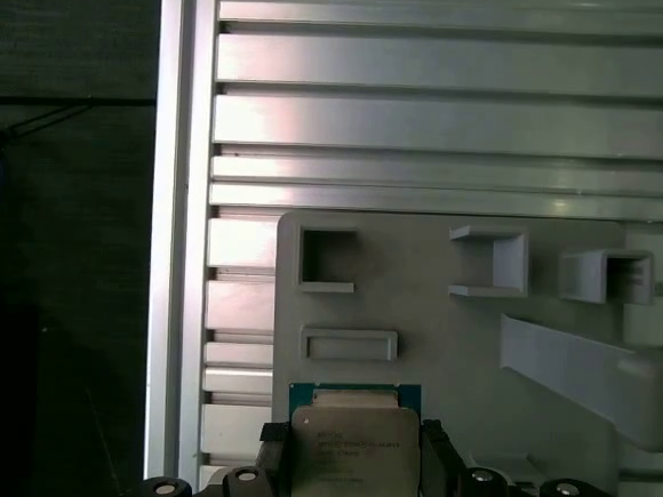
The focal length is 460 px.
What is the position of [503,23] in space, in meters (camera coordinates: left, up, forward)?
(-0.111, 0.145, 0.295)

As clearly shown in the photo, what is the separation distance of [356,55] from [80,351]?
112.1 centimetres

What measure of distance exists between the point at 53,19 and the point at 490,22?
129.7cm

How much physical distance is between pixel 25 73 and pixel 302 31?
1214mm

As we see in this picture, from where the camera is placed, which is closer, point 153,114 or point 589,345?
point 589,345

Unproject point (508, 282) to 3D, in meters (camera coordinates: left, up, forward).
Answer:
(-0.101, -0.020, 0.259)

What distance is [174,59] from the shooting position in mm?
293

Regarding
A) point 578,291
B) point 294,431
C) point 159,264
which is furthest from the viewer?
point 159,264

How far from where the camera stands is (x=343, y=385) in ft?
0.56

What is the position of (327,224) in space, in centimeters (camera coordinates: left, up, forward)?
(0.2, 1.3, 25.1)

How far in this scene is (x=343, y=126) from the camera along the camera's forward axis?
0.962 ft

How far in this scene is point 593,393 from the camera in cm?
18.5

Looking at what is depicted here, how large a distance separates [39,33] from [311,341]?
52.41 inches

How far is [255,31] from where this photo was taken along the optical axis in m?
0.30

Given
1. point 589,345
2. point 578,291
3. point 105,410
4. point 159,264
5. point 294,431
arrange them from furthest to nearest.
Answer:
point 105,410 → point 159,264 → point 578,291 → point 589,345 → point 294,431

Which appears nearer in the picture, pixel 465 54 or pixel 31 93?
pixel 465 54

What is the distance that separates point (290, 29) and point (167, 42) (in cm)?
8.0

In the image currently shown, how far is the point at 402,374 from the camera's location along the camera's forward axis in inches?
11.00

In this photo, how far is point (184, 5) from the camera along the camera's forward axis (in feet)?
0.97

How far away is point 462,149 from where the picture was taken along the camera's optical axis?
0.29 meters

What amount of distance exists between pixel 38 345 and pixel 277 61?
3.781 feet

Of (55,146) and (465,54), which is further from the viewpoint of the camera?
(55,146)

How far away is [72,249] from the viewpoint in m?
1.14
